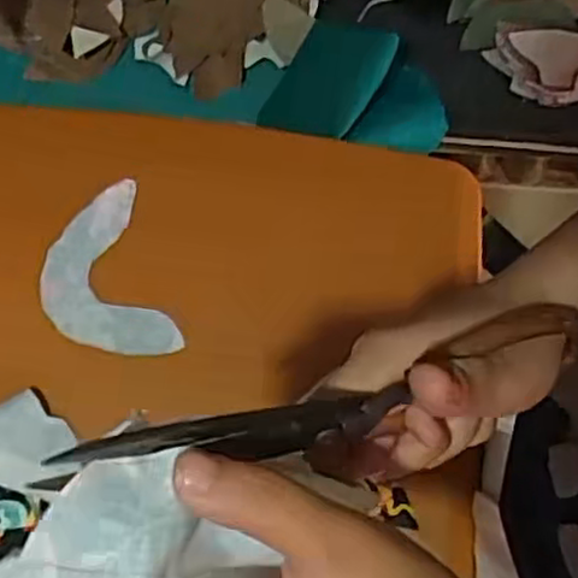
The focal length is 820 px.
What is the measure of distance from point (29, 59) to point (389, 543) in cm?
66.0

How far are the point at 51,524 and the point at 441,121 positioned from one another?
0.58m

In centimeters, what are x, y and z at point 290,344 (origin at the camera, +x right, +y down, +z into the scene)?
(0.2, 3.9, 58.1)

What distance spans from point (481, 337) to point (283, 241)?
33.8 cm

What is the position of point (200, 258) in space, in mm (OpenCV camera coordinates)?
(-64, -23, 598)

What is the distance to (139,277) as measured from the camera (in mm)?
596

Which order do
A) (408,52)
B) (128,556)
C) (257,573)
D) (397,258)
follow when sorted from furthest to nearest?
(408,52), (397,258), (257,573), (128,556)

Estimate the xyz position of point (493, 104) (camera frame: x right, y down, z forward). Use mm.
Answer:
(185, -167, 728)

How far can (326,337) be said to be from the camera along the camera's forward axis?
1.889 ft

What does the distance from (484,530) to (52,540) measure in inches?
12.93

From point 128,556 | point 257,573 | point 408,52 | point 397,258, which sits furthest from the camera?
point 408,52

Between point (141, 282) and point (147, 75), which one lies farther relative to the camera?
point (147, 75)

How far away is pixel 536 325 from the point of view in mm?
276

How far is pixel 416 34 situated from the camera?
0.76 meters

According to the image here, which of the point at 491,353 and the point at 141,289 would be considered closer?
the point at 491,353

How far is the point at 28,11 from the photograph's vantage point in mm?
736

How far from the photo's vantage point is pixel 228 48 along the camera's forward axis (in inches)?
30.02

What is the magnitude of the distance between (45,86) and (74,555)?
2.023ft

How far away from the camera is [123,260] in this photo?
59.9 centimetres

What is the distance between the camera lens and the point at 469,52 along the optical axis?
2.441ft

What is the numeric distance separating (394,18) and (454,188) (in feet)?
0.79

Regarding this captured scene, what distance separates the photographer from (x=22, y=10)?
0.75m

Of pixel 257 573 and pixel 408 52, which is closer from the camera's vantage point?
pixel 257 573
